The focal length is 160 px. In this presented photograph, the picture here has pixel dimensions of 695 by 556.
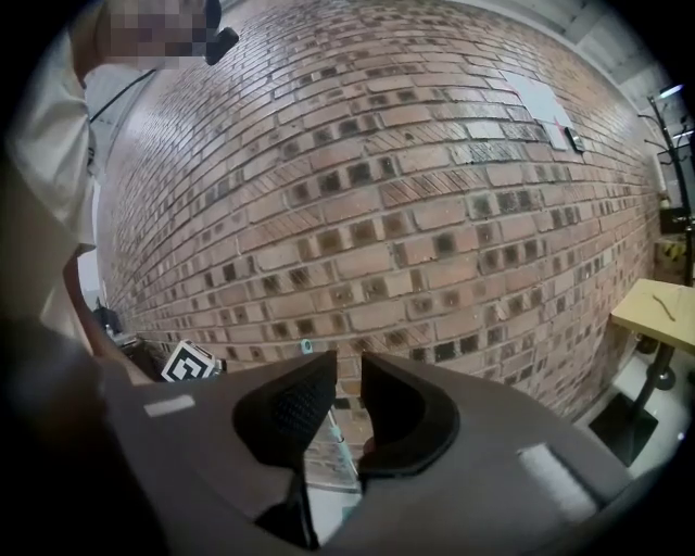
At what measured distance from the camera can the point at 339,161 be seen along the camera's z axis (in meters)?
0.313

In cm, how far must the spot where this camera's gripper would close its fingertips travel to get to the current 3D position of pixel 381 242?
25.3

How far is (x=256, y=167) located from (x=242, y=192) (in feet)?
0.244

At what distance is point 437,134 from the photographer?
0.882 feet

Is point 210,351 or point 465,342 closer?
point 465,342

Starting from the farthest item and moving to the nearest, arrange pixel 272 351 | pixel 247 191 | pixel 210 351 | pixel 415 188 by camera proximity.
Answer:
1. pixel 210 351
2. pixel 272 351
3. pixel 247 191
4. pixel 415 188

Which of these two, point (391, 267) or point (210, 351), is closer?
point (391, 267)

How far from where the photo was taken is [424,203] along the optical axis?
296 millimetres

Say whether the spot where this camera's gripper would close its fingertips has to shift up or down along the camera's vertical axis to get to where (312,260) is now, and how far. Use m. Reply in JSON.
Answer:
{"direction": "up", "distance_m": 0.081}

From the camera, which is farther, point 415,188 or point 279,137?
point 279,137

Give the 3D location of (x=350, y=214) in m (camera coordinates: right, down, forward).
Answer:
(0.006, -0.119, 0.323)

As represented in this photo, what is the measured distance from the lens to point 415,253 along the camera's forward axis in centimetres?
31.1

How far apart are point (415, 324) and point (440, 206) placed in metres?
0.248

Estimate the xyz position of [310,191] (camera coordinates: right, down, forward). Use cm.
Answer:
(-8.2, -17.7, 33.2)

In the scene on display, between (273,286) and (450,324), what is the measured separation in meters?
0.413

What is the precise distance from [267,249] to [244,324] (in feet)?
0.742

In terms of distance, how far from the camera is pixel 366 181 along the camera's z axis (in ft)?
1.017

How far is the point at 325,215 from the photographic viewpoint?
333 mm

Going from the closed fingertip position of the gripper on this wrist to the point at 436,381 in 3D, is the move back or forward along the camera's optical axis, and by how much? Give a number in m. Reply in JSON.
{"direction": "back", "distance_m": 0.047}

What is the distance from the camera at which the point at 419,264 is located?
1.023 feet

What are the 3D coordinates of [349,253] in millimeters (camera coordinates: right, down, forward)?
(3, -40, 333)

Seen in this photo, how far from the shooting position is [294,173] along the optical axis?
333mm

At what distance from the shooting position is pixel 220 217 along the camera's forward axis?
1.254ft

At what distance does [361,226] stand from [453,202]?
198 mm

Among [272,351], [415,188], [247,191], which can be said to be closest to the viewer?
[415,188]

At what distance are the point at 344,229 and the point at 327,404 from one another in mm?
296

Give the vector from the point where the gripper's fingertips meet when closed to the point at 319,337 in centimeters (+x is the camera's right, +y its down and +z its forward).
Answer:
(-5.8, 9.8, 26.1)
